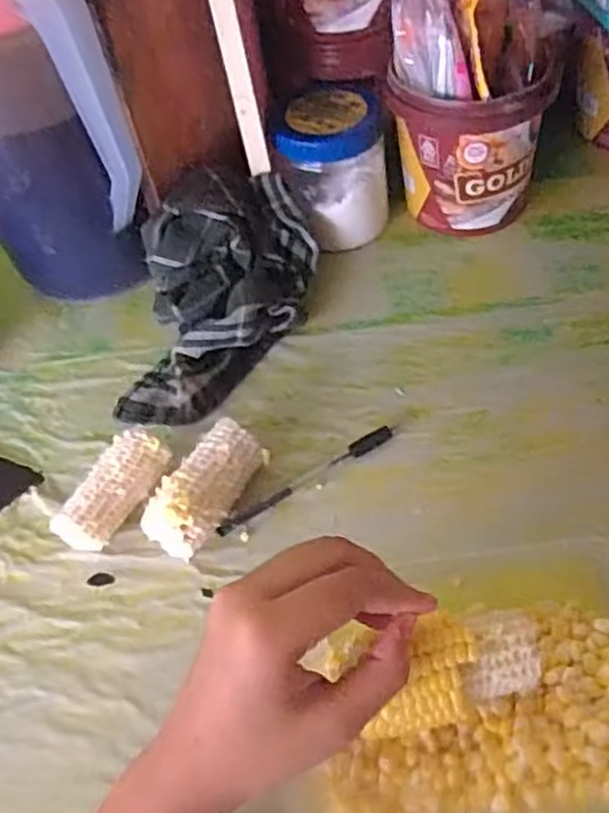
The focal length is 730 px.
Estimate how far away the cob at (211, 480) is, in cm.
45.2
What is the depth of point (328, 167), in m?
0.56
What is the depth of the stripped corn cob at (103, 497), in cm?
45.9
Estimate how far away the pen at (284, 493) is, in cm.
47.1
